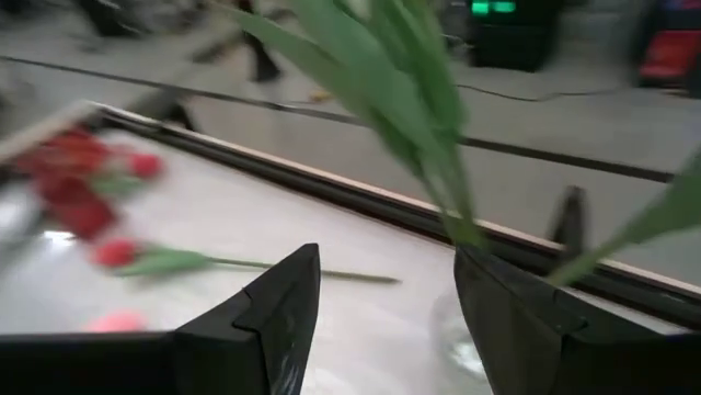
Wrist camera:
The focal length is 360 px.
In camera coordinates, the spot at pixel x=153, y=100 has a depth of 280.9 cm.
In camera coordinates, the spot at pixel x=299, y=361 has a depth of 8.2 cm.
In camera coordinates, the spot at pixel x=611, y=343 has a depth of 5.0 cm.
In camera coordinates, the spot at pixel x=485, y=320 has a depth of 8.6 cm.
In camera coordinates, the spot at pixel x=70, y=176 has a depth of 40.6 cm.
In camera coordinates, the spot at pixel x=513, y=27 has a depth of 227.7 cm.
